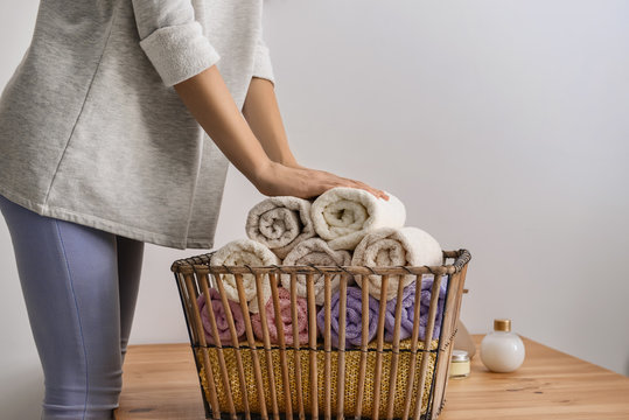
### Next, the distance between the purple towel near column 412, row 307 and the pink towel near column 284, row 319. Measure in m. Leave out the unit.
0.19

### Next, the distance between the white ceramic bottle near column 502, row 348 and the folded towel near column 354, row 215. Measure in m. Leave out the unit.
0.65

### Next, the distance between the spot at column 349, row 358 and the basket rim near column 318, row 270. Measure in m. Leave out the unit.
0.15

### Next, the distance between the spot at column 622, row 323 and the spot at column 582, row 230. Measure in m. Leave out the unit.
0.27

